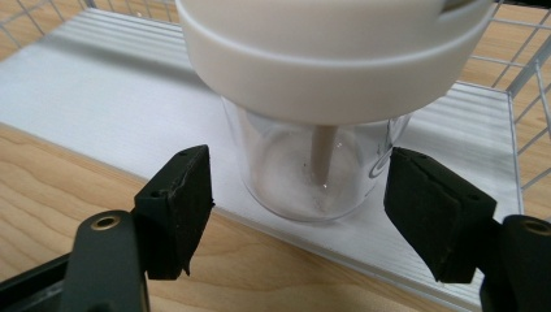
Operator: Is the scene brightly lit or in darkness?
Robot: Brightly lit
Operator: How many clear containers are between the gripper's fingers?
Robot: There is one clear container between the fingers.
Operator: what depth is point (43,174) at
Answer in millimetres. Say it as you would aloud.
Robot: One hundred eighty-eight millimetres.
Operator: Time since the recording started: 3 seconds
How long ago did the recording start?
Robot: The recording started 3 seconds ago.
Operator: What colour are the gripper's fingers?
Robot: The gripper's fingers are black.
Operator: I'm wondering how far the lidded cup at (312,98) is from point (43,174). Answer in millimetres. Say it as you would aloud.
Robot: Two hundred eight millimetres.
